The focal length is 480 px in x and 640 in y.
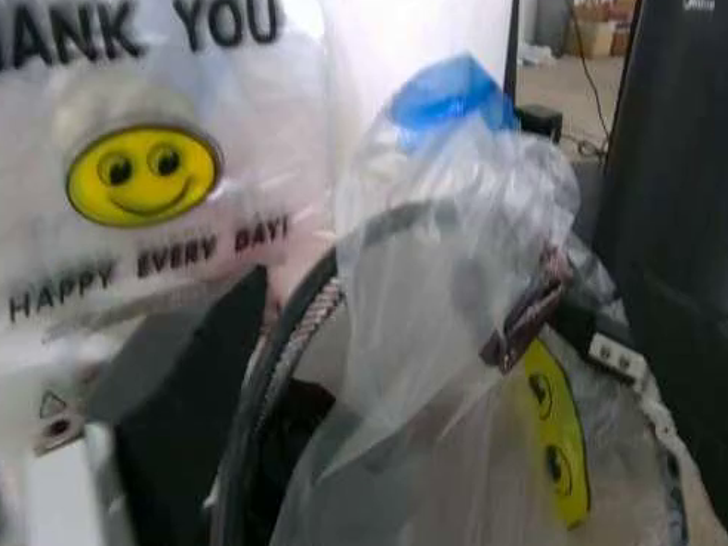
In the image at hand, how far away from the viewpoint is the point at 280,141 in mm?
443

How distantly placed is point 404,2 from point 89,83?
1.076ft

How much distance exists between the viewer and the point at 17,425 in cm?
39.0

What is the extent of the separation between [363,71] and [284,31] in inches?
5.39

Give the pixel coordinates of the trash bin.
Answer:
[252,418]

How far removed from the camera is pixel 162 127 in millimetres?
397

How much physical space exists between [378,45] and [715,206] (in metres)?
0.484

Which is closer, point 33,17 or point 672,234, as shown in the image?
point 33,17

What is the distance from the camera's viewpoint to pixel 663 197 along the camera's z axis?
0.643m

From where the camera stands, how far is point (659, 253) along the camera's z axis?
2.183 ft

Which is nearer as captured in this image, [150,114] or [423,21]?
[150,114]

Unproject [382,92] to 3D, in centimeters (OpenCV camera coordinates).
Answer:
(2.4, -15.7, 56.1)

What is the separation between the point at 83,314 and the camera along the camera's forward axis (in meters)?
0.405

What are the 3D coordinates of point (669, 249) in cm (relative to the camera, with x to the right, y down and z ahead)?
(44.1, -2.6, 65.5)

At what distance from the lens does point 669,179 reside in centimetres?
63.3

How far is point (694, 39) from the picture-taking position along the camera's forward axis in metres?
0.584

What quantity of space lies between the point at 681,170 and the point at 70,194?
70.0 centimetres
